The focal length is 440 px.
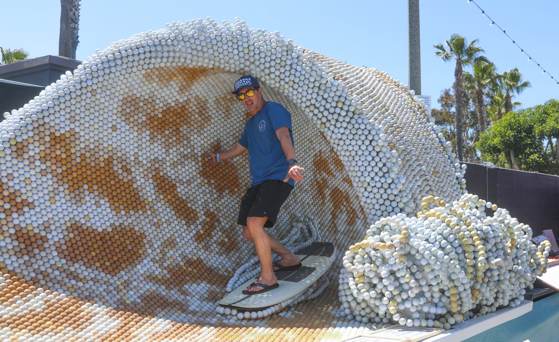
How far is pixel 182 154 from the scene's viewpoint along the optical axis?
131 inches

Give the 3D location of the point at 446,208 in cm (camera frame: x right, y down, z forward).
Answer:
(106, 24, 276)

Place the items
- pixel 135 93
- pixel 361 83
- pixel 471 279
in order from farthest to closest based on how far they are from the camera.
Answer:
pixel 361 83
pixel 135 93
pixel 471 279

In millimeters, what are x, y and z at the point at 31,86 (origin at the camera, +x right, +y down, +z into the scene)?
(-1845, -631, 3240)

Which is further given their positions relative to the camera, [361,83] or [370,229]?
[361,83]

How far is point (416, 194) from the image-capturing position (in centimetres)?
311

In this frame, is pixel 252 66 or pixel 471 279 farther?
pixel 252 66

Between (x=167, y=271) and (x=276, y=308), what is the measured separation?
31.7 inches

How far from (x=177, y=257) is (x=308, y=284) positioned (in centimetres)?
94

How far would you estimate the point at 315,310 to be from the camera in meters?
2.83

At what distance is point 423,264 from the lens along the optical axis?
238cm

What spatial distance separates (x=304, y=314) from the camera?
2742mm

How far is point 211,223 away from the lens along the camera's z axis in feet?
11.1

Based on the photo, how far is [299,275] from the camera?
9.66ft

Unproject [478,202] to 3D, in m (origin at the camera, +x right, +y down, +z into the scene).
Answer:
(1.32, 0.21, 2.87)

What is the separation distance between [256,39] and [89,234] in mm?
1709

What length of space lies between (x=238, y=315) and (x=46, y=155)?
4.97ft

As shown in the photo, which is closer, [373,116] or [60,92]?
[60,92]

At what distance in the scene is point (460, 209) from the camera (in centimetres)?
277

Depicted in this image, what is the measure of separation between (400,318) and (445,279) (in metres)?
0.32

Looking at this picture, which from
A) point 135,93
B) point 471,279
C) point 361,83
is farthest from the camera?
point 361,83

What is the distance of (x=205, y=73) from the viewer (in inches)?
126

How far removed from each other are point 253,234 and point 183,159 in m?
0.95
